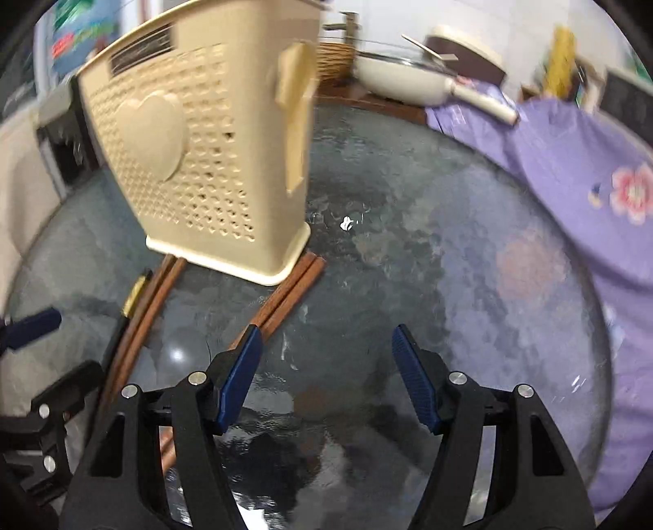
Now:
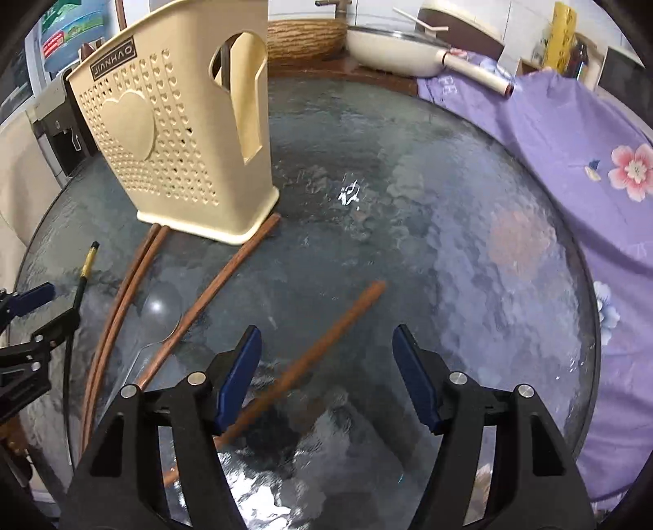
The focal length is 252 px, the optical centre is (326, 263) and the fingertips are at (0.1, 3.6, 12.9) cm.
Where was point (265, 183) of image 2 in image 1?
[298, 218]
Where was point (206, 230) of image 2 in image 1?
[232, 268]
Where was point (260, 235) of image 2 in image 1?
[296, 276]
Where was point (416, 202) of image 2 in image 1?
[428, 234]
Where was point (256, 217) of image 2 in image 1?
[289, 256]
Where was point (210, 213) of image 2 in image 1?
[241, 249]
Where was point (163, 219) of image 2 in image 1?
[179, 251]
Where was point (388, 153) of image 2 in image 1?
[397, 184]
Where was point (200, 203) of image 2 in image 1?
[230, 237]
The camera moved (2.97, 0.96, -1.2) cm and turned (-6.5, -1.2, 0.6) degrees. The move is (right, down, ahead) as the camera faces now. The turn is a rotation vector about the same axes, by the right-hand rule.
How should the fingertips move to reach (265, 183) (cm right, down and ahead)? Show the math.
Match in image 1: (298, 218)
Lens distortion: too large to triangulate
Estimated depth ≈ 17.2 cm
Right of the camera ≈ -4.4 cm
Down from the camera ≈ -5.8 cm
From the fingertips = (right, down, depth) − fingertips = (-4.4, -5.8, 17.2) − (0.1, 3.6, 12.9) = (-4.5, -9.4, 4.3) cm
Would closing now pinch that exact spot? no
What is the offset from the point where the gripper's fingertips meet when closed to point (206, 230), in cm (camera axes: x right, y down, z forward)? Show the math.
Match in image 1: (232, 268)
Lens distortion: too large to triangulate
Estimated depth ≈ 16.9 cm
Right of the camera ≈ -8.8 cm
Down from the camera ≈ -2.4 cm
From the fingertips = (right, down, depth) − fingertips = (-8.8, -2.4, 16.9) − (0.1, 3.6, 12.9) = (-8.9, -6.0, 4.0) cm
Would closing now pinch that exact spot? no
